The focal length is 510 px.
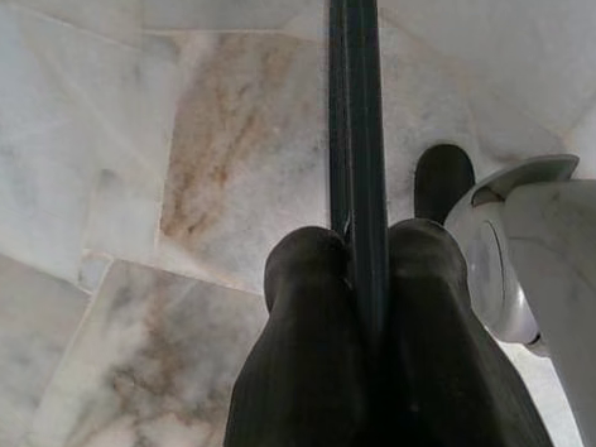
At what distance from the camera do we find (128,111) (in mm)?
637

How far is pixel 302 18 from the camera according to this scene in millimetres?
584

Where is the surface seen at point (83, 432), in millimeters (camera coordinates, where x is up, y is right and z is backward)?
(-296, -302, -717)

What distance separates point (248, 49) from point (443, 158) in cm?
26.2

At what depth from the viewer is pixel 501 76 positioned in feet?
1.847

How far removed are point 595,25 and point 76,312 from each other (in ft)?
2.395

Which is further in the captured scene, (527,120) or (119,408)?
(119,408)

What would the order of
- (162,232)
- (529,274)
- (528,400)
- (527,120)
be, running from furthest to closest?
(162,232) → (527,120) → (529,274) → (528,400)

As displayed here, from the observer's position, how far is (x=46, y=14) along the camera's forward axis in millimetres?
635

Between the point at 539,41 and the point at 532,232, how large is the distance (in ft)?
1.346

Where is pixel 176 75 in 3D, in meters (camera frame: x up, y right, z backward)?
(0.180, -0.147, -0.620)

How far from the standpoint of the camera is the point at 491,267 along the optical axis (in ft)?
1.056

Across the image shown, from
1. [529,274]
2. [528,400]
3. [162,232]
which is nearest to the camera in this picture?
[528,400]

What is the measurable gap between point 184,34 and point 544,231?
0.514 metres

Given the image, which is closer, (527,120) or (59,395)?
(527,120)

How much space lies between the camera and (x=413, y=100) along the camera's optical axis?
58.0cm

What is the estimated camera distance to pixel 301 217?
624 millimetres

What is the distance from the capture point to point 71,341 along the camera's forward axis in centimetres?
69.9

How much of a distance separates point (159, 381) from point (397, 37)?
21.10 inches

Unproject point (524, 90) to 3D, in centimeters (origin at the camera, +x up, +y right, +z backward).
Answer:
(15.1, 25.8, -56.2)

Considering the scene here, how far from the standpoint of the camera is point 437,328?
64 mm

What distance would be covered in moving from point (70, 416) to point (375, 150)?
2.550 ft

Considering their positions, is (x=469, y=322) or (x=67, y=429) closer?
(x=469, y=322)
